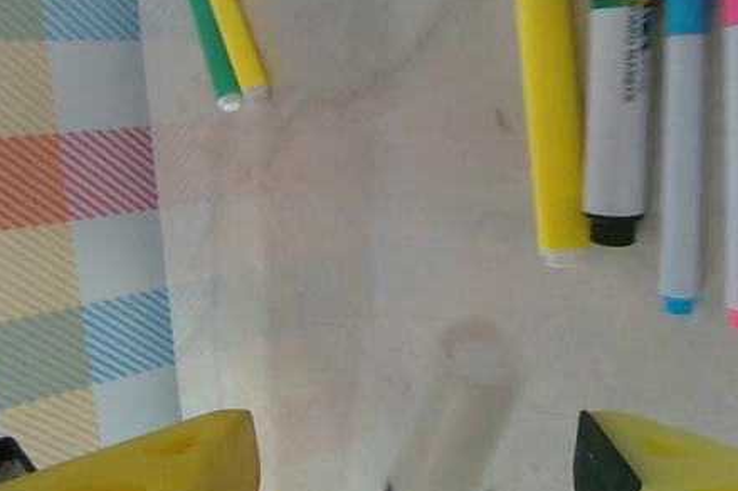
Is the black-and-white marker at (617, 42) over to the left of my hand? -> Nope
Is the direct distance between the yellow highlighter at (545, 76) and the gripper's fingertips over 76 millimetres? -> Yep
Which way in the image should the gripper move, vertically, to back off from the black-and-white marker at (617, 42)? Reply with up or down. -> Down
Say the robot moves its gripper 50 millimetres forward in the direction it's pointing. Would the fingertips end up past where they'd be level with the black-and-white marker at (617, 42)? -> Nope
